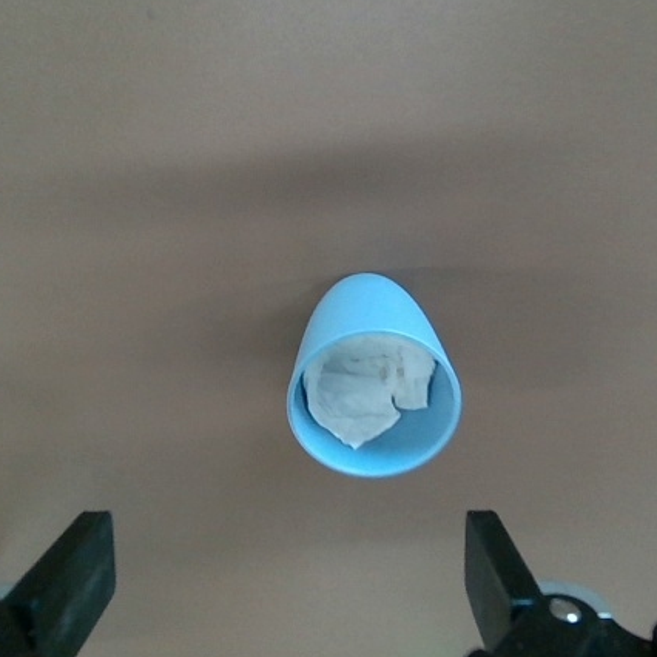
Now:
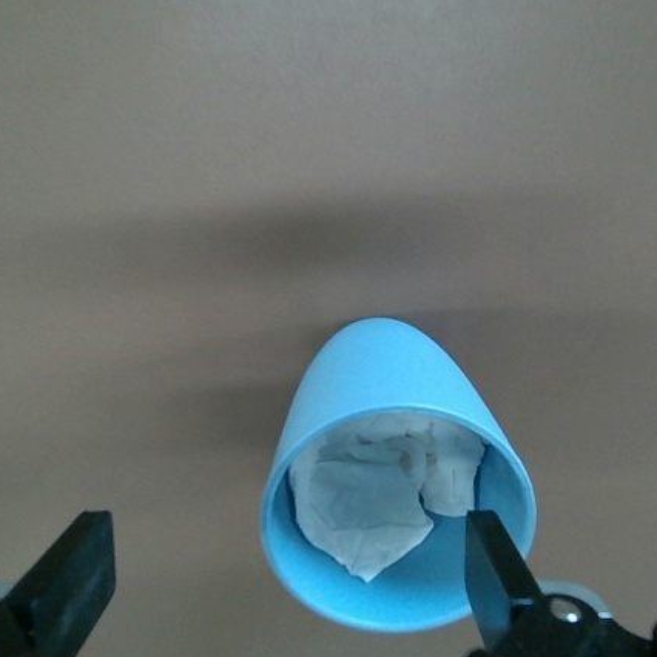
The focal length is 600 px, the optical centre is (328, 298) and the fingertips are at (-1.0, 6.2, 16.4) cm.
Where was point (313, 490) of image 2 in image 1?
[318, 390]
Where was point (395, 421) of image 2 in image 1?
[376, 345]
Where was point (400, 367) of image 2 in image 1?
[380, 306]
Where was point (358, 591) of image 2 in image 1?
[349, 454]
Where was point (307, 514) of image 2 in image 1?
[315, 405]
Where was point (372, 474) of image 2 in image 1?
[359, 382]
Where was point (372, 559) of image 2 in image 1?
[358, 435]
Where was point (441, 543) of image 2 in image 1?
[405, 427]
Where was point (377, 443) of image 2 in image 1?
[363, 360]
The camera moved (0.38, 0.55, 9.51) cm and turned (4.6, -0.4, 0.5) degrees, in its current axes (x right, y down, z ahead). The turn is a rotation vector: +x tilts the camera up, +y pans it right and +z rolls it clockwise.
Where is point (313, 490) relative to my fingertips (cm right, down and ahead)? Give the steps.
Same point in image 1: (318, 390)
Lens distortion: small
With the camera's turn undone = (318, 390) rotated by (-4.6, 0.4, -0.5) degrees = (323, 440)
Disparity in y = 440 - 490 = -50 px
Pixels from centre = 440 - 298 = 142 px
Depth = (focal length * move down - pixels from centre * move ahead) / disparity = (600 * 0.55 - 142 * 9.51) / (-50) = (330 - 1350.42) / (-50) = -1020.42 / (-50) = 20.4 cm
Right of the camera = (x - centre x) * depth / focal length = (313 - 328) * 20.4 / 600 = -0.5 cm
Down from the camera = (y - centre y) * depth / focal length = (490 - 298) * 20.4 / 600 = 6.5 cm
Offset = (right, down, depth) - fingertips = (-0.5, 6.5, 20.4) - (-1.0, 6.2, 16.4) = (0.5, 0.3, 4.0) cm
Is that point where the fingertips would close? no
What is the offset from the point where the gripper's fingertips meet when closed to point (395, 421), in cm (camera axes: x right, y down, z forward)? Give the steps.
Same point in image 1: (376, 345)
Lens distortion: small
With the camera's turn undone = (376, 345) rotated by (-4.6, 0.4, -0.5) degrees = (381, 393)
Disparity in y = 393 - 421 = -28 px
Pixels from centre = 393 - 298 = 95 px
Depth = (focal length * move down - pixels from centre * move ahead) / disparity = (600 * 0.55 - 95 * 9.51) / (-28) = (330 - 903.45) / (-28) = -573.45 / (-28) = 20.5 cm
Right of the camera = (x - centre x) * depth / focal length = (395 - 328) * 20.5 / 600 = 2.3 cm
Down from the camera = (y - centre y) * depth / focal length = (421 - 298) * 20.5 / 600 = 4.2 cm
Offset = (right, down, depth) - fingertips = (2.3, 4.2, 20.5) - (-1.0, 6.2, 16.4) = (3.3, -2.0, 4.1) cm
Is that point where the fingertips would close? no
